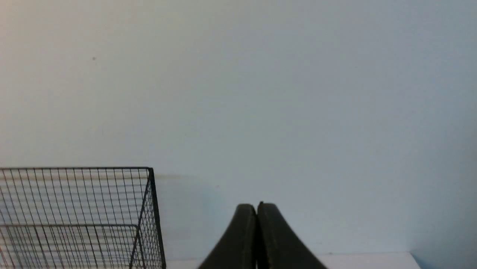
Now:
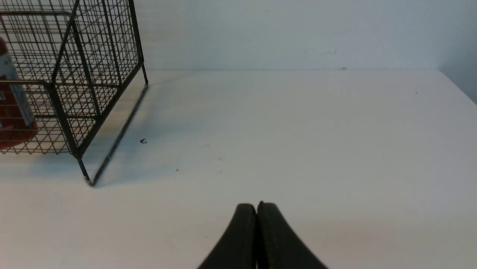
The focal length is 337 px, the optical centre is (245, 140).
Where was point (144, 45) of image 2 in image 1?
[164, 231]
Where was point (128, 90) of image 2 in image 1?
out of view
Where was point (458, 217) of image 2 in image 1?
out of view
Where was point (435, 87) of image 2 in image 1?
out of view
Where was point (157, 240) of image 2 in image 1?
out of view
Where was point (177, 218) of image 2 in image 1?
out of view
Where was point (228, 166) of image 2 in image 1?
out of view
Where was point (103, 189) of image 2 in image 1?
out of view
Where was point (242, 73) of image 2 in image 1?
hidden
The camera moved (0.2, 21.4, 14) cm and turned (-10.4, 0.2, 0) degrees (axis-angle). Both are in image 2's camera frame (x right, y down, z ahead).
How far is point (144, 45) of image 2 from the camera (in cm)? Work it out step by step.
Match in image 1: (164, 231)
Lens distortion: small
Corrected for the turn = (164, 231) rotated by (10.4, -0.2, 0) degrees = (165, 168)
Shift in y = 168 - 45 = 123 px
Pixels from centre = 168 - 140 = 28 px
Depth = (focal length * move down - pixels from centre * move ahead) / shift = (337 * 21.4 - 28 * 14) / 123 = (7211.8 - 392) / 123 = 6819.8 / 123 = 55.4 cm
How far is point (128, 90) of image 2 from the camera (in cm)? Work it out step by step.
Match in image 1: out of view, so can't triangulate
Depth: about 52.8 cm
